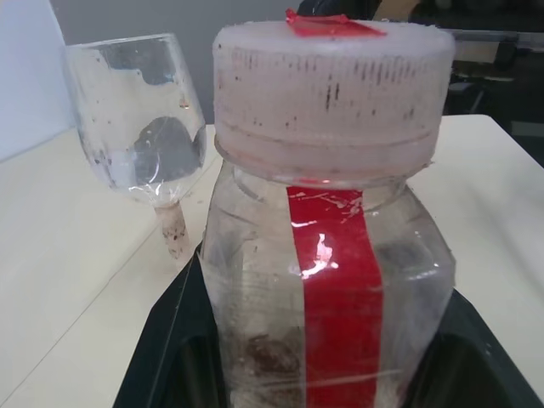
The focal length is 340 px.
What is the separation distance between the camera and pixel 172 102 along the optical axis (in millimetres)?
185

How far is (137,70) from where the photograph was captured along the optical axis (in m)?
0.169

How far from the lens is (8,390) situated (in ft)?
0.720

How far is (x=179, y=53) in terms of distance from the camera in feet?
0.587

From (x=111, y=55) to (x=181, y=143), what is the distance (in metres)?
0.057

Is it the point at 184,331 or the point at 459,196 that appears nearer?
the point at 184,331

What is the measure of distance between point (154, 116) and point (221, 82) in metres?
0.138

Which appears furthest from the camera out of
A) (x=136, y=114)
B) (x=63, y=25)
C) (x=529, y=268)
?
(x=63, y=25)

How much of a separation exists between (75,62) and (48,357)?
8.15 inches

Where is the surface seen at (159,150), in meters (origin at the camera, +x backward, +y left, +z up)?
(-0.193, 0.066, 0.032)

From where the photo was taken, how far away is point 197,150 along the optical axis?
20.7cm

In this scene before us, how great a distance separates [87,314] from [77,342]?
27 mm

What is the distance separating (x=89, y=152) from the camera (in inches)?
7.17

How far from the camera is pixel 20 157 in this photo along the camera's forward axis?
634mm

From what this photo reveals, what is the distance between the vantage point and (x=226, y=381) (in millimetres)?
66

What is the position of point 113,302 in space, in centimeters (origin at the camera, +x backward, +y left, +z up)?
(-28.3, 13.6, -8.3)

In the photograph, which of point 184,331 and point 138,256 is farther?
point 138,256

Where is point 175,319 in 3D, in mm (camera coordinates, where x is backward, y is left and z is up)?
(-61, 18, -21)

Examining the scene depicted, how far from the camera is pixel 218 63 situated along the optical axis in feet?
0.199

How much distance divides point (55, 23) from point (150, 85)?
2.424ft

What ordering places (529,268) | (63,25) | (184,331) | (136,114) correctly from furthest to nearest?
(63,25) > (529,268) > (136,114) > (184,331)
